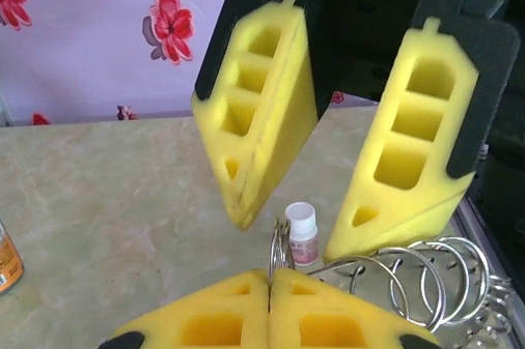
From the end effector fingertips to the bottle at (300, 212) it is 0.250 meters.
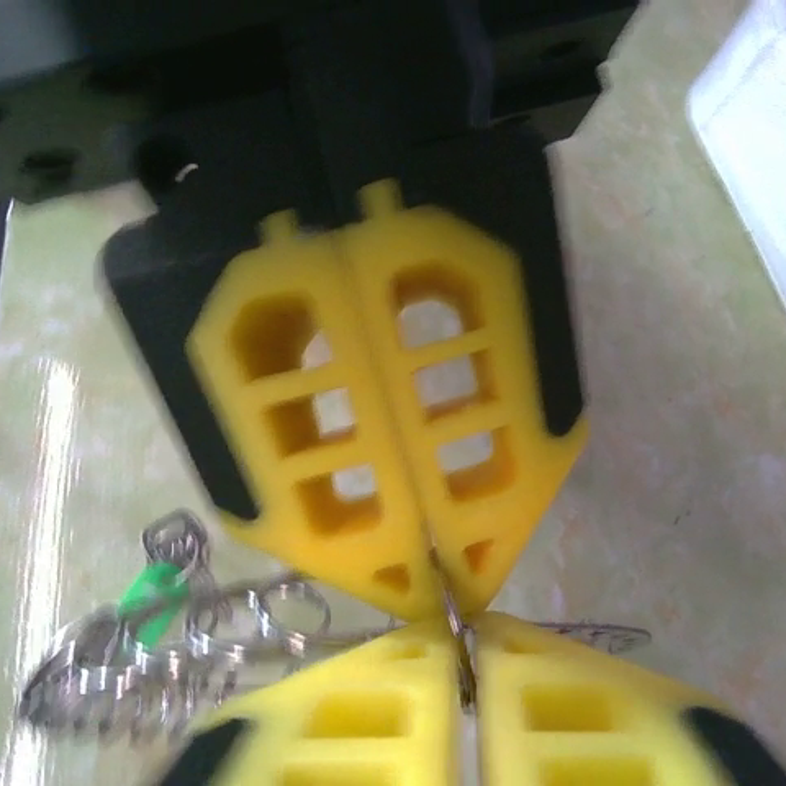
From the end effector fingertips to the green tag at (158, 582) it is 0.225 meters.
